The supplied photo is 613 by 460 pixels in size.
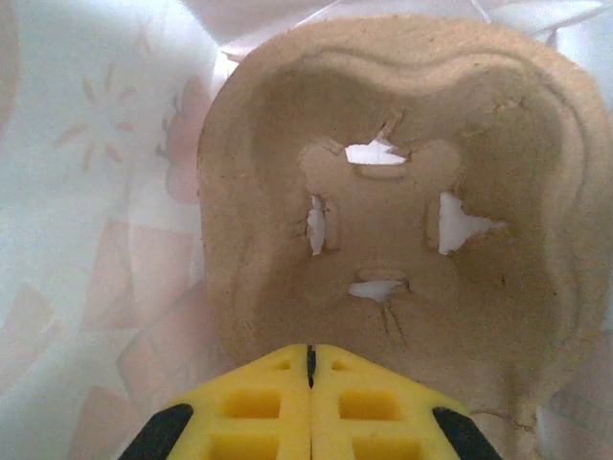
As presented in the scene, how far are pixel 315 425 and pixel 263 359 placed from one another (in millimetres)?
25

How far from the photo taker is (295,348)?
87mm

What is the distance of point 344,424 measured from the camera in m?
0.058

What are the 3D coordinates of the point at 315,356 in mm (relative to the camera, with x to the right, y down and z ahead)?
(2, 28, 82)

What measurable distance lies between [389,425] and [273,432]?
18 millimetres

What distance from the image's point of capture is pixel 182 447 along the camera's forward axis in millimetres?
53

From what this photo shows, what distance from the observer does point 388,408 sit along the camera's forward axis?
0.068 metres

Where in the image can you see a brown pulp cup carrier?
[401, 192]

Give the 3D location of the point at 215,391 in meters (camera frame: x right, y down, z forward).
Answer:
(-0.017, 0.030, 0.068)

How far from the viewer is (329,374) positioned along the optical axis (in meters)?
0.074

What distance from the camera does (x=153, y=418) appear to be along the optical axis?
6.0 centimetres

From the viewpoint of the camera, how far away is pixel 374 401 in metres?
0.070

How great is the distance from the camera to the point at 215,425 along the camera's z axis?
5.8 centimetres

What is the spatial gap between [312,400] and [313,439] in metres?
0.011
